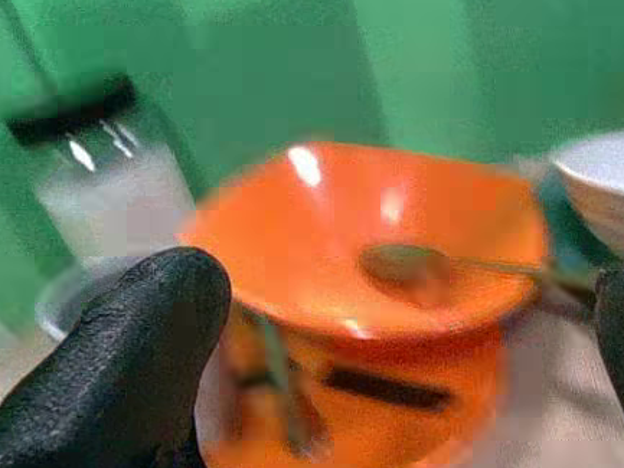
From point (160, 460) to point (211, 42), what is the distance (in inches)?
17.00

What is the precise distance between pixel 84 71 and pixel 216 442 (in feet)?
1.125

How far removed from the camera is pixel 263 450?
0.280m

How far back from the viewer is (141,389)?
71mm

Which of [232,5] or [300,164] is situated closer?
[300,164]

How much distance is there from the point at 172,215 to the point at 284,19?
6.81 inches

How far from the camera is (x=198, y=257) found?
94 millimetres

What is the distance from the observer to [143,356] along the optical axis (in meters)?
0.072

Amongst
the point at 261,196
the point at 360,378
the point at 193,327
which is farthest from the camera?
the point at 261,196

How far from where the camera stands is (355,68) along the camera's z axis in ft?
1.491

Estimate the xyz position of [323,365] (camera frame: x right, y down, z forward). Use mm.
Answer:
(6, 71, 316)

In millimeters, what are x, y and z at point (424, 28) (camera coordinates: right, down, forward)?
(83, -153, 430)

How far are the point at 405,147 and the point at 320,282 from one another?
18.2 cm

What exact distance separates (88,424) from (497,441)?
0.227 m

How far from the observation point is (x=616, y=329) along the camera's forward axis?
9.0 cm

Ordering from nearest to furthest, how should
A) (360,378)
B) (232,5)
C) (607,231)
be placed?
1. (607,231)
2. (360,378)
3. (232,5)

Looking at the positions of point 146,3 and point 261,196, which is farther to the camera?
point 146,3

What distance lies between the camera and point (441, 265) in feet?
1.103

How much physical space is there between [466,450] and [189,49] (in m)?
0.363

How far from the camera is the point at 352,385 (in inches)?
11.80

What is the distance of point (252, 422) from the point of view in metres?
0.298

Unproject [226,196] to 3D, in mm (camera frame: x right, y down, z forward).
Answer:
(-48, -21, 339)

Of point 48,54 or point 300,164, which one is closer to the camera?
point 300,164
